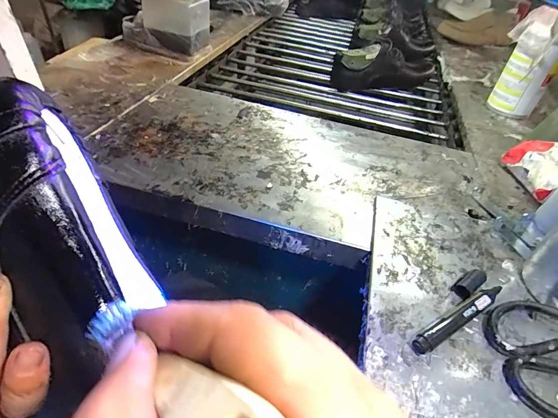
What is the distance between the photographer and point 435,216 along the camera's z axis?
43.1cm

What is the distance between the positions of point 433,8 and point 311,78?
41.76 inches

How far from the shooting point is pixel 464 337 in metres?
0.309

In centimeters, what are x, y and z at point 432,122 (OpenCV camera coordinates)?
(36.3, -20.5, 78.8)

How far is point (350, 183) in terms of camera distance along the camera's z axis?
0.477m

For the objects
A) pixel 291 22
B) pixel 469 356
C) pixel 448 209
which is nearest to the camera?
pixel 469 356

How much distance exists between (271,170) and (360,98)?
0.452 meters

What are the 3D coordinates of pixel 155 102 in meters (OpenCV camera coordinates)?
(-0.222, -0.194, 0.602)

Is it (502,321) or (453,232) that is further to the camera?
(453,232)

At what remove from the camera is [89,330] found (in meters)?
0.156

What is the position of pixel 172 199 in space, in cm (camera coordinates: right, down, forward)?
(-13.4, -1.2, 42.2)

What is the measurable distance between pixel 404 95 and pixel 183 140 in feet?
2.031

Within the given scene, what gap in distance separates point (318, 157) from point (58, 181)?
0.389 metres

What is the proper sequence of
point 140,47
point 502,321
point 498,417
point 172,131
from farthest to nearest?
point 140,47, point 172,131, point 502,321, point 498,417

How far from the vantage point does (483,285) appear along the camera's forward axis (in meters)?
0.341

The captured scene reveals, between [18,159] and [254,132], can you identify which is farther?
[254,132]

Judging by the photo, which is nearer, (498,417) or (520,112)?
(498,417)

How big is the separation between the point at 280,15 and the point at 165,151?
959 millimetres

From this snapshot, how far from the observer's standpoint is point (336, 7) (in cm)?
154.7

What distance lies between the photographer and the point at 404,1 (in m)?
1.316

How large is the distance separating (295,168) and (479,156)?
338mm

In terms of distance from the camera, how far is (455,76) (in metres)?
0.895

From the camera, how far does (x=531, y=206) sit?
0.483m
